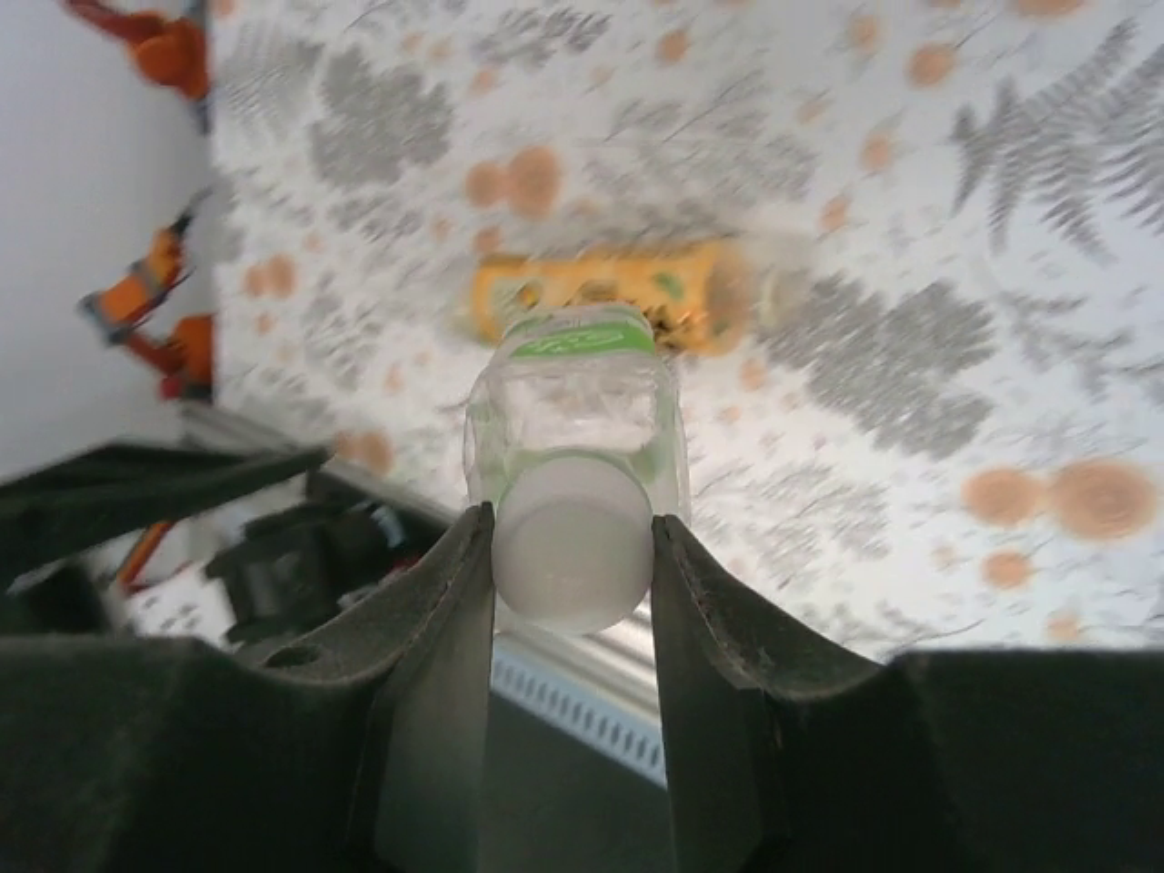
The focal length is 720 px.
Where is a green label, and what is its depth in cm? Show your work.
Location: (608, 335)
Edge pixels: (531, 341), (647, 336)
Span in pixels = sqrt((647 - 531)^2 + (341 - 336)^2) = 116 px
Real span ≈ 2.9 cm
Distance = focal length * real span / span in pixels = 720 * 2.9 / 116 = 18.0 cm
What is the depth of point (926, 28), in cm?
33.6
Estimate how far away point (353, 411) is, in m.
0.610
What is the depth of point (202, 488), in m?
0.215
